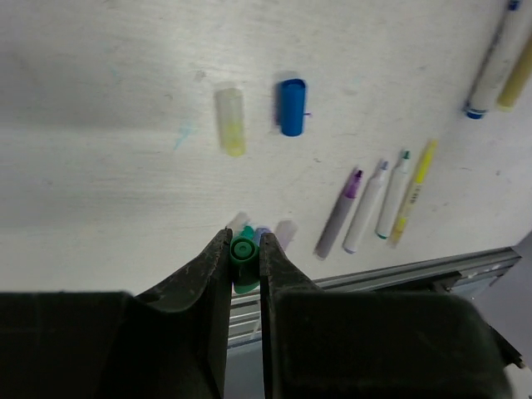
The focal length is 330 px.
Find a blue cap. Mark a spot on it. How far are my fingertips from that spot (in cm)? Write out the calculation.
Where the fingertips would meet: pixel (247, 239), depth ≈ 14.9 cm
Blue cap: pixel (293, 93), depth ≈ 18.4 cm
Forward = object depth − fingertip depth = 18.4 − 14.9 = 3.5 cm
Right of the fingertips ≈ 2.4 cm
Down from the fingertips ≈ -7.8 cm
Straight-line distance = √(forward² + right² + down²) = √(3.5² + 2.4² + (-7.8)²) = 8.9 cm
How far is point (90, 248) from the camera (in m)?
0.214
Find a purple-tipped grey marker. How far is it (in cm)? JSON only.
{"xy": [346, 199], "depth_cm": 28.0}
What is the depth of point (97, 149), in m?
0.173
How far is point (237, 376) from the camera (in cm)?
47.2
